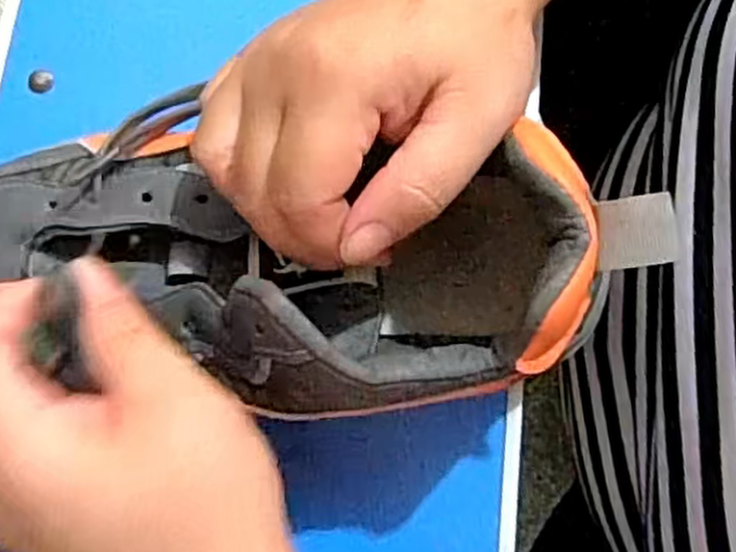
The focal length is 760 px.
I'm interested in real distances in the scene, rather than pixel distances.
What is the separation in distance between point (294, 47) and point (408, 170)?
48mm

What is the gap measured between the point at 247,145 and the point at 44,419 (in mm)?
88

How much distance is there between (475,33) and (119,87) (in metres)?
0.219

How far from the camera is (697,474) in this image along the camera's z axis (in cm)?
25.0

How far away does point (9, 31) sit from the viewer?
0.351m

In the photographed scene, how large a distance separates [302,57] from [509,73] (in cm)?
5.9

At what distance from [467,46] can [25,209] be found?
166mm

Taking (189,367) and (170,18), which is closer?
(189,367)

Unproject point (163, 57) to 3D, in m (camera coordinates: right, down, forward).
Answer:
(-0.100, -0.106, 0.361)

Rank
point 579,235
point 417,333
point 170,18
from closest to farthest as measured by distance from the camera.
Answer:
point 579,235
point 417,333
point 170,18

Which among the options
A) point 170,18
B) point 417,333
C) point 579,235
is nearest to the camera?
point 579,235

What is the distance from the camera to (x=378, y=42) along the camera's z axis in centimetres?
20.1

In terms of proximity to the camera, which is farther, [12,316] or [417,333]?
[417,333]

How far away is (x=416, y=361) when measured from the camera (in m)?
0.230

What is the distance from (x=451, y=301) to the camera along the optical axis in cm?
28.7

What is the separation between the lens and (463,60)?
8.07 inches

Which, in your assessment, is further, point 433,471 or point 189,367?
point 433,471

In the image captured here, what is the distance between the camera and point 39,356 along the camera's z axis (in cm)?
20.4

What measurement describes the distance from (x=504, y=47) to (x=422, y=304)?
10.7 centimetres

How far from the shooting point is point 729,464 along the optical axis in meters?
0.248

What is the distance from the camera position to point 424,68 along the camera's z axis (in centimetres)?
20.2

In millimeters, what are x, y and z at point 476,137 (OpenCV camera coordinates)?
(30, -39, 208)

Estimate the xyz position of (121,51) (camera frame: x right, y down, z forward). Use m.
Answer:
(-0.119, -0.109, 0.360)
